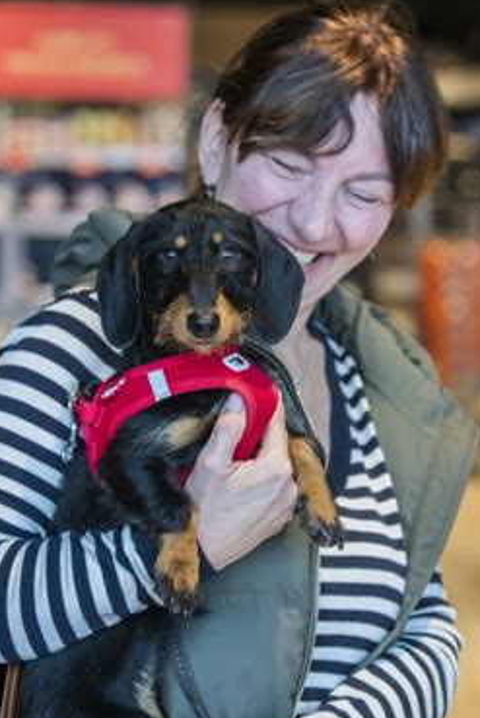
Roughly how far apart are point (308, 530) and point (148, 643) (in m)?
0.16

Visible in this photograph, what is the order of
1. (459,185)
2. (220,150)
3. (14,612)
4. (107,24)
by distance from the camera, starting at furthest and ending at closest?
(459,185), (107,24), (220,150), (14,612)

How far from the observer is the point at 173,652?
162 centimetres

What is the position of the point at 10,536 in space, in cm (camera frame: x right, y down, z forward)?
(-18, 14, 161)

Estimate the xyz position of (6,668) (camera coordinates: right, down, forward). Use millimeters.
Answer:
(-182, 242, 1608)

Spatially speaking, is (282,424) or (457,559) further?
(457,559)

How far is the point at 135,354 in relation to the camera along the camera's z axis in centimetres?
170

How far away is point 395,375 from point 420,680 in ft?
1.00

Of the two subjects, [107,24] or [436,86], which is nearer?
[436,86]

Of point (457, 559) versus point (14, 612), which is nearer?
point (14, 612)

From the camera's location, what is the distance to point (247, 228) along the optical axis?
1.79 metres

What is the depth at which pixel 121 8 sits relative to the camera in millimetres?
10116

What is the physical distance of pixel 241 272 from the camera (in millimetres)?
1754

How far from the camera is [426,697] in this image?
178 cm

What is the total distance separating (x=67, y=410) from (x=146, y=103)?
8488 mm

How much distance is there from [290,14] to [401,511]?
449mm

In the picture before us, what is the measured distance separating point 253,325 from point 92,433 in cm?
25

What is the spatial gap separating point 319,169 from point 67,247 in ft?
0.80

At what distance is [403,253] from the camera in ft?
61.3

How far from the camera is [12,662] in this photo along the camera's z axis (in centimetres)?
159

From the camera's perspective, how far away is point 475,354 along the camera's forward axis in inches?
429

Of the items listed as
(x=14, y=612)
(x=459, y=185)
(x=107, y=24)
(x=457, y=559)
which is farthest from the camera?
(x=459, y=185)

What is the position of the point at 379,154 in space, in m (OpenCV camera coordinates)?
(0.12, -0.18, 1.79)
